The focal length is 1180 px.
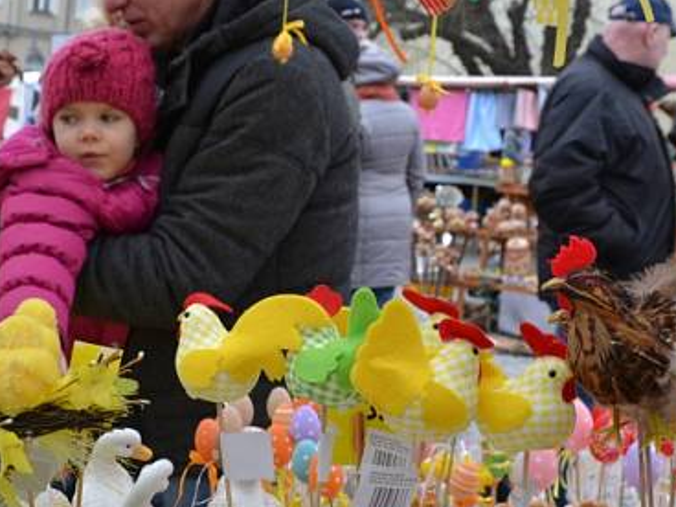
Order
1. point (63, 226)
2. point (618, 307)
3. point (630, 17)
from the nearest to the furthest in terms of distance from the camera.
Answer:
point (618, 307) < point (63, 226) < point (630, 17)

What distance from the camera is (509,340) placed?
24.0 feet

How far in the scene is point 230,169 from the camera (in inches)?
62.9

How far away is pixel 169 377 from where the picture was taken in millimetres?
1660

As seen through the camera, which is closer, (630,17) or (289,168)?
(289,168)

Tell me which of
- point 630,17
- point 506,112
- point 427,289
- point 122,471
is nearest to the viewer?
point 122,471

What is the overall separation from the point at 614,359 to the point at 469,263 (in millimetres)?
7635

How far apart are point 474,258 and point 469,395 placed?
25.4 ft

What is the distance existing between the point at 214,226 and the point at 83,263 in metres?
0.19

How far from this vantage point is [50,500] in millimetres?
1288

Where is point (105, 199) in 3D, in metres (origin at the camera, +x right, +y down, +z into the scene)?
(-0.32, -0.08, 1.63)

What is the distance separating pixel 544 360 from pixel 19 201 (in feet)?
2.92

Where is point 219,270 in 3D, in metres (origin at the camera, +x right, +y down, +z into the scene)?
(-0.16, 0.02, 1.59)

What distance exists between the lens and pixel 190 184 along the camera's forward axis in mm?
1617

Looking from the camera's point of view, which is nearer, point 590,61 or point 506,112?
point 590,61

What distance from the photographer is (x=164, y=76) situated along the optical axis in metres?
1.76

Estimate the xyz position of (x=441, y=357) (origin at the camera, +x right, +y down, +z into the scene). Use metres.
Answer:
(0.08, 0.08, 0.95)

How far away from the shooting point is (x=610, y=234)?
9.17 ft

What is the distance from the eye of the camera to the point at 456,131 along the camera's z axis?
10.5 metres

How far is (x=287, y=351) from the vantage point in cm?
106

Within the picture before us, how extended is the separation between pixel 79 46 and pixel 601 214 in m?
1.55

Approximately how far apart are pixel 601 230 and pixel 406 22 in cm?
1195

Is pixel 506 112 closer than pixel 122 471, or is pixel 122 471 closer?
pixel 122 471
